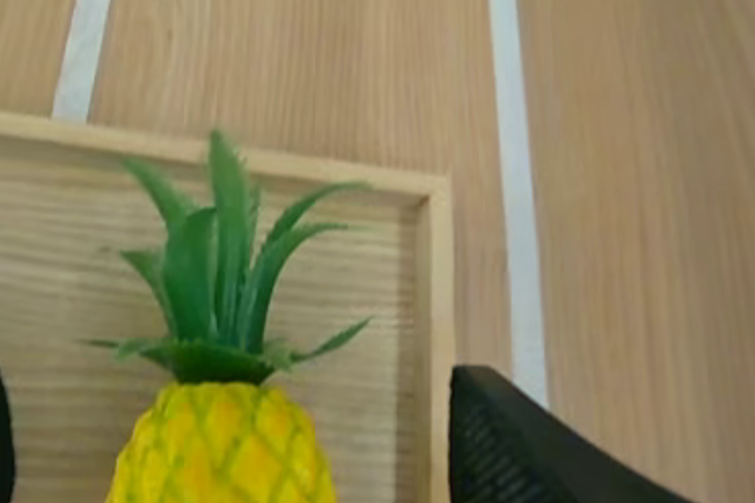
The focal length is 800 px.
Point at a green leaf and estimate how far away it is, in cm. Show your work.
Pixel: (185, 270)
Edge pixels: (189, 215), (189, 340)
Size in the image = 340 - 215 = 125 px
Actual size ≈ 3.2 cm
Distance = focal length * actual size / size in the image = 800 * 3.2 / 125 = 20.5 cm
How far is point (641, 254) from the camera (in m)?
0.297
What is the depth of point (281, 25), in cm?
30.7
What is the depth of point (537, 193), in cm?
29.9
